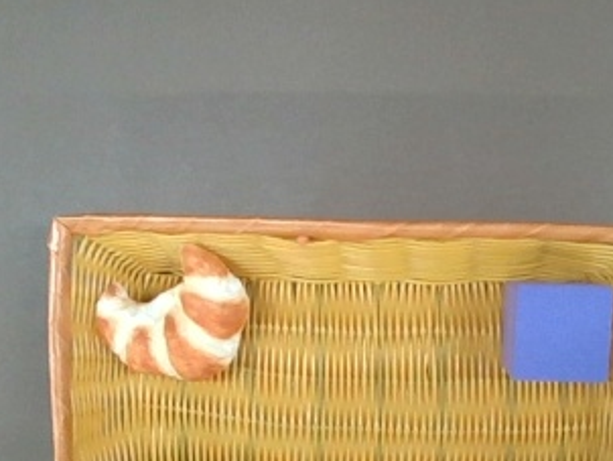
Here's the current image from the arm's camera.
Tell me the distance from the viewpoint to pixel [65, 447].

516 mm

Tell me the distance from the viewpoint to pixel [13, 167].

603 mm

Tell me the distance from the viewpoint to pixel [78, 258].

536 mm

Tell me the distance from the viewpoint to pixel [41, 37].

606 mm

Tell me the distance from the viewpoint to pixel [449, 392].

539 mm

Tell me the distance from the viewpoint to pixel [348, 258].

526 mm

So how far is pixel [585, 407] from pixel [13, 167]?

443 mm

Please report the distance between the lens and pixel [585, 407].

521 mm

